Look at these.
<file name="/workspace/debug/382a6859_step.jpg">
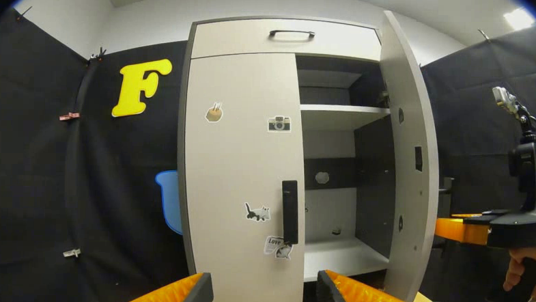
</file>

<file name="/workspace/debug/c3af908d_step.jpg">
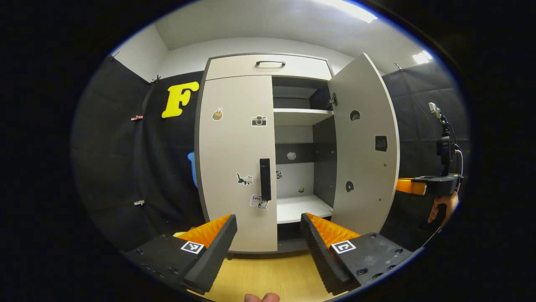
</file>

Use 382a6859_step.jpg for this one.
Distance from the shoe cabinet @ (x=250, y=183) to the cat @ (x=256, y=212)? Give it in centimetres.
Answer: 7
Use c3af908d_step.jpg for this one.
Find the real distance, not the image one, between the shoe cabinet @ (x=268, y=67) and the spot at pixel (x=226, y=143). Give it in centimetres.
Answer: 36
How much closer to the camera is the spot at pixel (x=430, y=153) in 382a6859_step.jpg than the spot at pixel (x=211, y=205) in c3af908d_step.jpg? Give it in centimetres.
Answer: 15
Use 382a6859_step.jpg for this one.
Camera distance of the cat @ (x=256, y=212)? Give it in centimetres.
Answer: 44
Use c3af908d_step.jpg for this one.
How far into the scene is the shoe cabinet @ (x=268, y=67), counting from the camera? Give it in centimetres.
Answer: 42
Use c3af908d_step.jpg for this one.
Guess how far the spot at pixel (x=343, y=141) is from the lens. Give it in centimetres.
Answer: 40
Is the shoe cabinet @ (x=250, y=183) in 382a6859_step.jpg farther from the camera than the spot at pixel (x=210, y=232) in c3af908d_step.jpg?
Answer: Yes
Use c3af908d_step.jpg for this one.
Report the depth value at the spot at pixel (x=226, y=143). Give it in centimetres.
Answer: 41
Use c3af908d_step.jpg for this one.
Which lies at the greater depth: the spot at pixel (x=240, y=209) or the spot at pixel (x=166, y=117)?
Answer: spot at pixel (x=166, y=117)
